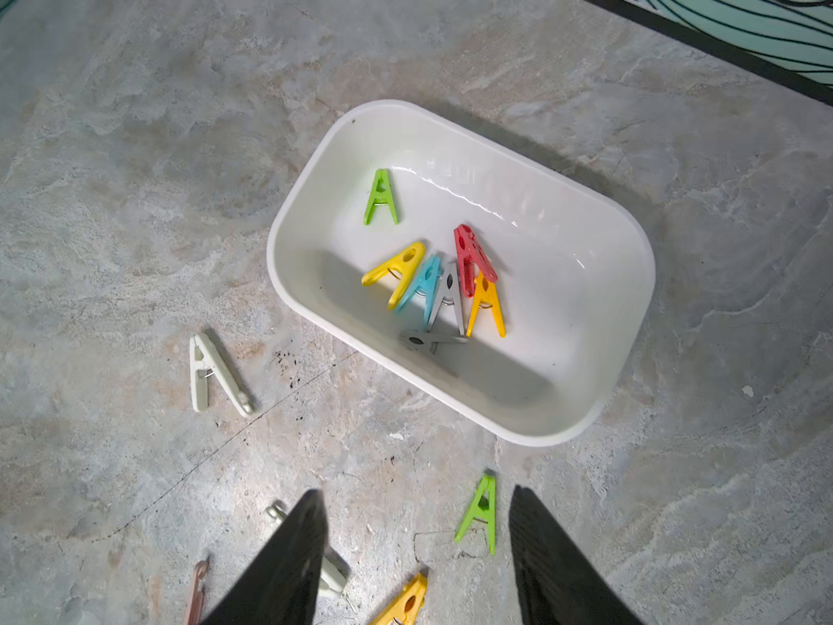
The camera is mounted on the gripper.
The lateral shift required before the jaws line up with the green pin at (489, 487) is 2.3 in to the right.
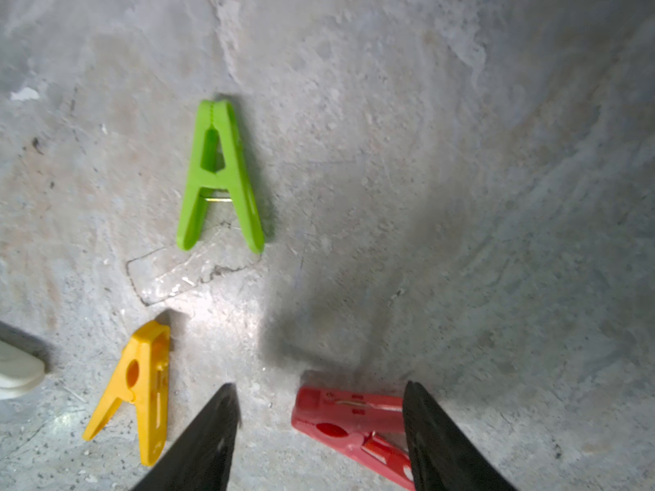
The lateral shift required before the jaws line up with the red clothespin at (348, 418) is 0.5 in to the right.
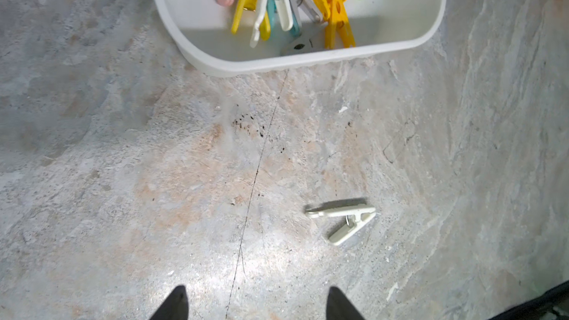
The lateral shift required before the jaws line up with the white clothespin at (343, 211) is 3.4 in to the right.
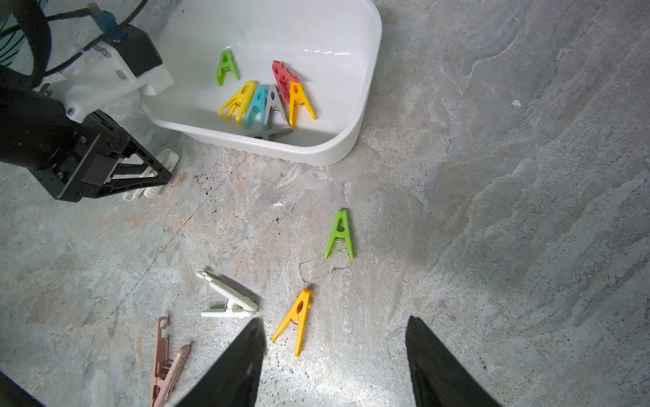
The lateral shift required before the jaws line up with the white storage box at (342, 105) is 0.4 in to the right.
